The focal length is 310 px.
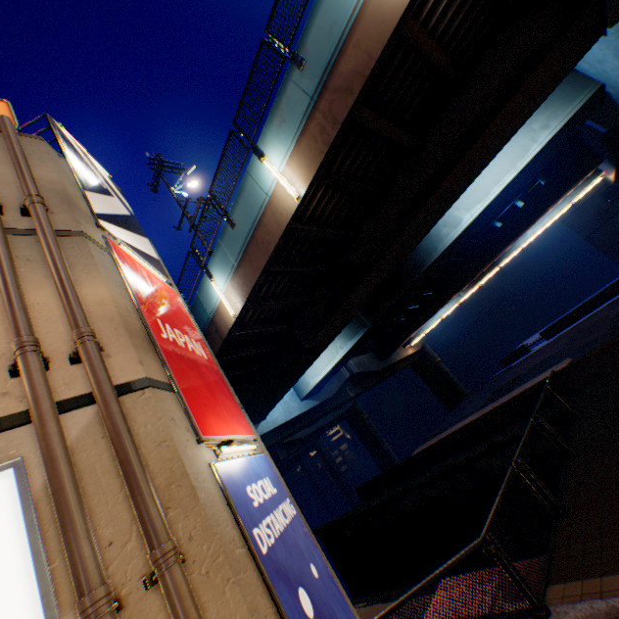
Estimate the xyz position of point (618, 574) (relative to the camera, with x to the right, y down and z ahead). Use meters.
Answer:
(4.36, 3.74, 4.43)

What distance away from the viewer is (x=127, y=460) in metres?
3.14

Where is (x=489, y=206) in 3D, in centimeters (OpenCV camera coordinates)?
(783, -449, 1364)

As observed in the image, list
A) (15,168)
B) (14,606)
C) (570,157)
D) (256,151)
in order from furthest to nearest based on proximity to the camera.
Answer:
(570,157), (256,151), (15,168), (14,606)

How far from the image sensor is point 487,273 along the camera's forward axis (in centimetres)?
2847

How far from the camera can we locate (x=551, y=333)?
1181 inches

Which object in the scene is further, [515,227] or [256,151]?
[515,227]

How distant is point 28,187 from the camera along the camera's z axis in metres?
4.87

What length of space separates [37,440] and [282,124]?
28.5 feet

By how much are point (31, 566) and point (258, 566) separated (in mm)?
2263

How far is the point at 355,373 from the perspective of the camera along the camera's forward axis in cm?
2833

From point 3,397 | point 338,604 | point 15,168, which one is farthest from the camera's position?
point 15,168

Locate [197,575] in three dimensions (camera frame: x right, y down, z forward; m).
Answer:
(-1.11, 2.62, 3.10)

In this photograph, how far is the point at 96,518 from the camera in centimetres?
301

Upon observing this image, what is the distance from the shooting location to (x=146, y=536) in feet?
9.42

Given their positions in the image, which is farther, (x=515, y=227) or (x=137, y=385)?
(x=515, y=227)

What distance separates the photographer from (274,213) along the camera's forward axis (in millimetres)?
9407

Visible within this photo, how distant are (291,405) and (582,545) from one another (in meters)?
18.2

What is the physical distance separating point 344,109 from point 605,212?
41.4 meters

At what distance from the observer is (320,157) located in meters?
7.98

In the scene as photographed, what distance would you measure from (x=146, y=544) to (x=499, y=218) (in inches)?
1022

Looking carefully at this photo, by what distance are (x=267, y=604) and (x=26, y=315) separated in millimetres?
4227
